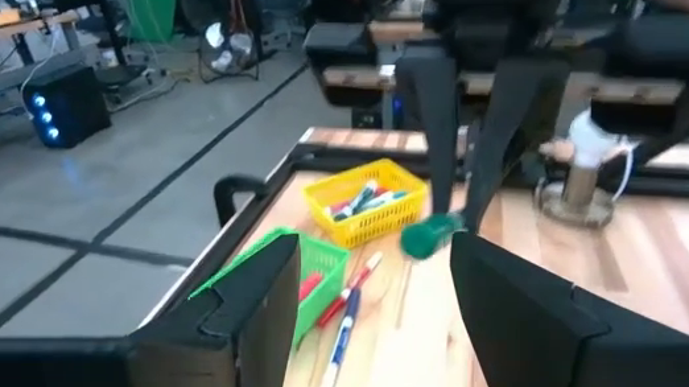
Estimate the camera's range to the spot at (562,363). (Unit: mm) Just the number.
65

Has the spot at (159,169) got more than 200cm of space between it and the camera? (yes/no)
Yes

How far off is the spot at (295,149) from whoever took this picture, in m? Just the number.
0.825

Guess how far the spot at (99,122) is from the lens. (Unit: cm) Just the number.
344.7

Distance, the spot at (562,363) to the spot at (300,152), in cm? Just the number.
76.6

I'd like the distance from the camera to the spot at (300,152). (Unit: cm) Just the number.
81.4

